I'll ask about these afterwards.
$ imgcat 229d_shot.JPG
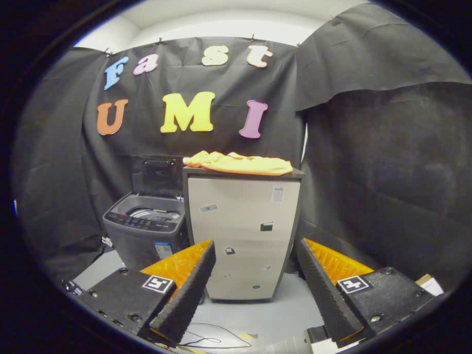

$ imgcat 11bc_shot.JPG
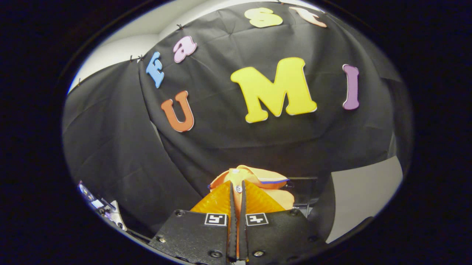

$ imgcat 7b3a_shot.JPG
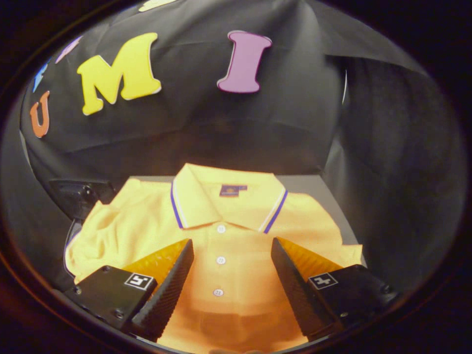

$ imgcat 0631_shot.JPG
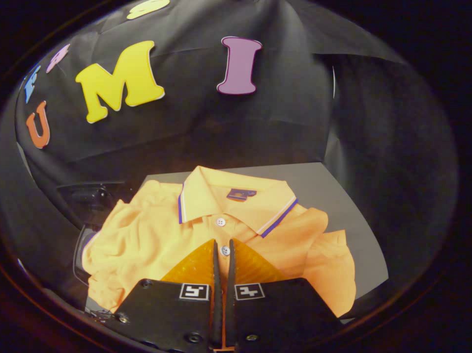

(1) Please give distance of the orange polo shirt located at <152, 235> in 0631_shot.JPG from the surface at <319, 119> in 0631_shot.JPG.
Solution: Roughly 64.2cm.
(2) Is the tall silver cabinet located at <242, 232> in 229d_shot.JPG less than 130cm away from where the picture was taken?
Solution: yes
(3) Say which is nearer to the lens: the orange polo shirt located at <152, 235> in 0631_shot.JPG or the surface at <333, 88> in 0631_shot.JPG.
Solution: The orange polo shirt located at <152, 235> in 0631_shot.JPG is the nearer one.
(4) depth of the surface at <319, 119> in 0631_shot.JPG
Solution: 51.1cm.
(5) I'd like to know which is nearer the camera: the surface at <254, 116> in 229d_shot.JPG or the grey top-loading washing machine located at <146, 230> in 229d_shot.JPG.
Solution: the grey top-loading washing machine located at <146, 230> in 229d_shot.JPG
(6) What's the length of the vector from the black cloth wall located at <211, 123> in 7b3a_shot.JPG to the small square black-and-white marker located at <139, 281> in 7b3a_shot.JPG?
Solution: Approximately 55.8cm.
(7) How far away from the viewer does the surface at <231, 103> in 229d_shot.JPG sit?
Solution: Somewhere near 101.9cm.
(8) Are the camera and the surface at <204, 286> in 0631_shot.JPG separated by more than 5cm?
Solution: yes
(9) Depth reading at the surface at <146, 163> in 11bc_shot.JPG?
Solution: Close to 68.2cm.
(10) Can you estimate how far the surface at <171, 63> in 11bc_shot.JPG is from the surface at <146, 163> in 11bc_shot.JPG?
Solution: Around 87.2cm, point to point.
